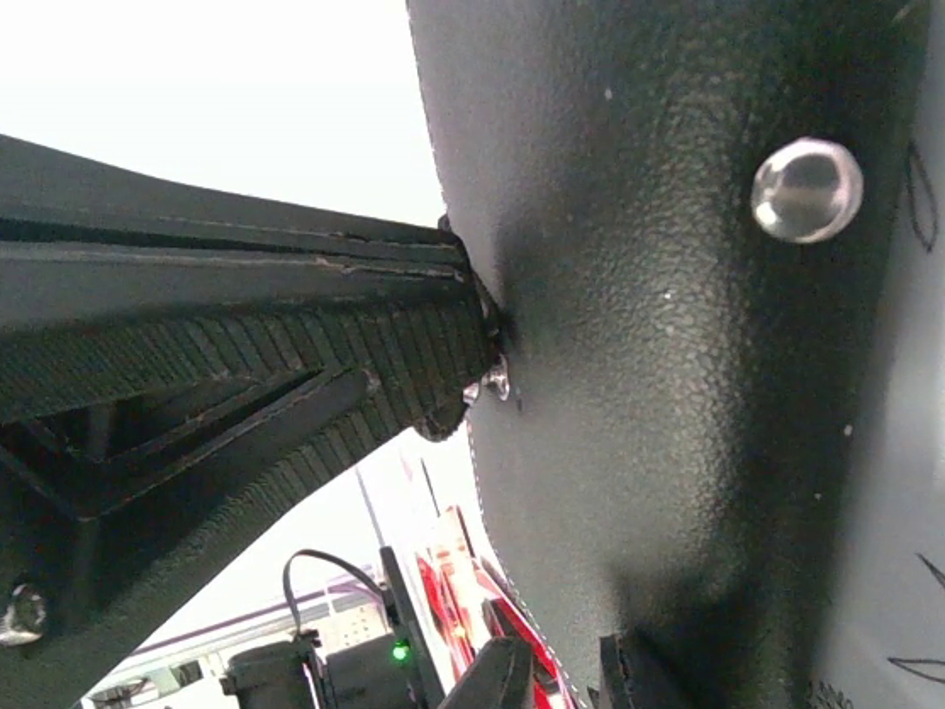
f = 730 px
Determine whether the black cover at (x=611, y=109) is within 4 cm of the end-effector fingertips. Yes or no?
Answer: no
